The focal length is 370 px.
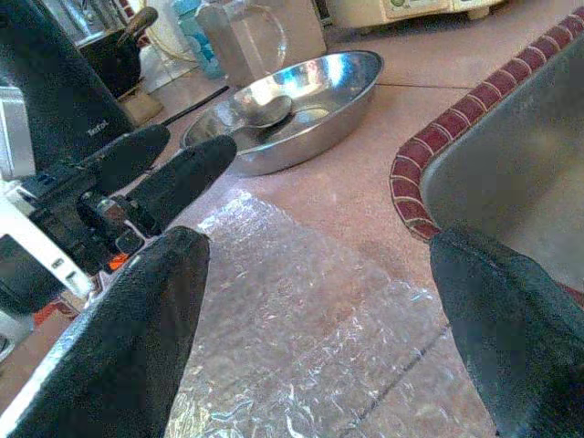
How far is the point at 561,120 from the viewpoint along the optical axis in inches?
12.05

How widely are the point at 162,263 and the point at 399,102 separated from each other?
26.3 centimetres

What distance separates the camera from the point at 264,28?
40.3cm

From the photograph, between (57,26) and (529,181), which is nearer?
(529,181)

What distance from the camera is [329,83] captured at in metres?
0.34

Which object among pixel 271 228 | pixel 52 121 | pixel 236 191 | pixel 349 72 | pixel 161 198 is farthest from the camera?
pixel 52 121

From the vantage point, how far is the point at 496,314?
0.07 m

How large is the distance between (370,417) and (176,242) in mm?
86

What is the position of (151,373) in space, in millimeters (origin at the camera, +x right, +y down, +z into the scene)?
(-24, 28, 65)

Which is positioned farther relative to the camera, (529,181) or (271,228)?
(529,181)

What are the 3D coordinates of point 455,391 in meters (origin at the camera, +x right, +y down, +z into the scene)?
(0.052, 0.056, 0.115)

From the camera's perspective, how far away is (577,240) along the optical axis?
0.29 m

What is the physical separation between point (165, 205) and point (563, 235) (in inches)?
12.05

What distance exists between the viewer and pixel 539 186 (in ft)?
1.03

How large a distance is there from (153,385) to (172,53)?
0.82 m

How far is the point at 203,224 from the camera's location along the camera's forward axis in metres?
0.26

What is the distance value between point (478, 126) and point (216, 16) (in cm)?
31.2

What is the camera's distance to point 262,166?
0.27 m

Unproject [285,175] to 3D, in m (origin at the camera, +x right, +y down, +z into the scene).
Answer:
(-0.003, -0.028, 0.269)

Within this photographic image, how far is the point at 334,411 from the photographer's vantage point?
125mm

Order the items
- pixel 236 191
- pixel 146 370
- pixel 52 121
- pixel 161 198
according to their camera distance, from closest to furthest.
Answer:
1. pixel 146 370
2. pixel 161 198
3. pixel 236 191
4. pixel 52 121

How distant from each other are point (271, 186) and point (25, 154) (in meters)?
0.15

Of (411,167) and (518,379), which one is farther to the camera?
(411,167)
